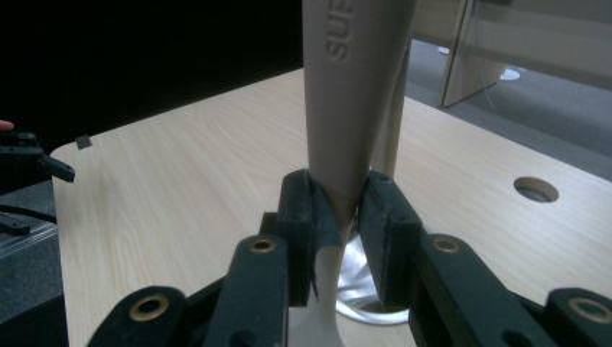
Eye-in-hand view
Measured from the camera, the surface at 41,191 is 1331 millimetres away.
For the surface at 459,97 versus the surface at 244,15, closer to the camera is the surface at 244,15.
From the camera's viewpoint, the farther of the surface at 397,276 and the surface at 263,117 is the surface at 263,117.
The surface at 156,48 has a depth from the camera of 734 millimetres.
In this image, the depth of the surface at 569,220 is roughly 347 millimetres.
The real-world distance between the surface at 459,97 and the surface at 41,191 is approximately 2365 millimetres.
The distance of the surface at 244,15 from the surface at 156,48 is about 240 millimetres.
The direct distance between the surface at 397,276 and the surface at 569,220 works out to 384 millimetres.
